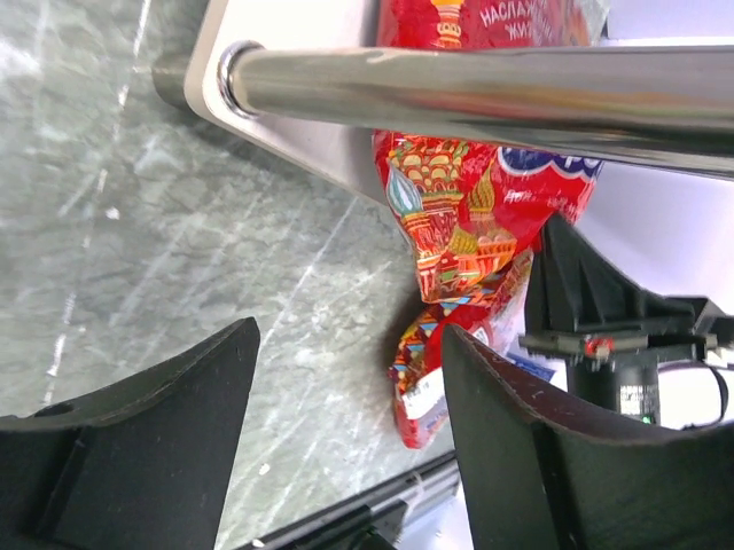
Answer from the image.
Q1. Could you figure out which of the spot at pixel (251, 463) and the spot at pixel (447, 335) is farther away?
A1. The spot at pixel (251, 463).

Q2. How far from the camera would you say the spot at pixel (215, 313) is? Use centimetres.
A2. ~28.6 cm.

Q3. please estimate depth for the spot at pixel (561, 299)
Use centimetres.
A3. ~28.8 cm.

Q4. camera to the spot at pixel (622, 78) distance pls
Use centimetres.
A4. ~9.4 cm.

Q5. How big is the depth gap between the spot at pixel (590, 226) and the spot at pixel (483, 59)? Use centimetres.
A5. ~56.2 cm.

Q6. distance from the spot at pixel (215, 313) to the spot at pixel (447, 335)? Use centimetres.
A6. ~19.2 cm.

